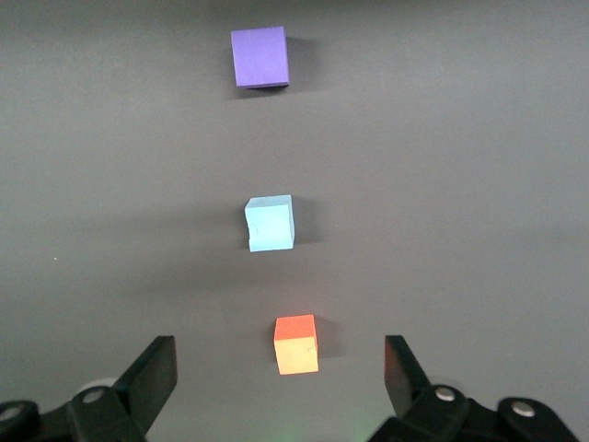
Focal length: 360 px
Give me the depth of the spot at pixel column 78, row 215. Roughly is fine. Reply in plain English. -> Around 53 cm.
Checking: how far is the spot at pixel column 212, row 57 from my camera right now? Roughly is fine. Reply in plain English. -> About 46 cm from the camera.
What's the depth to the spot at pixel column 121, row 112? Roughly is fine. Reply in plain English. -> About 49 cm.
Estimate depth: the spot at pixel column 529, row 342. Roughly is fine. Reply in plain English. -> It's 58 cm away.
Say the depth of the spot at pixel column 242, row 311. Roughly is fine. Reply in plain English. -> The spot at pixel column 242, row 311 sits about 58 cm away.
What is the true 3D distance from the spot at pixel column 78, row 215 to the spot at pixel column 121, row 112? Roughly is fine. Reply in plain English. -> approx 17 cm
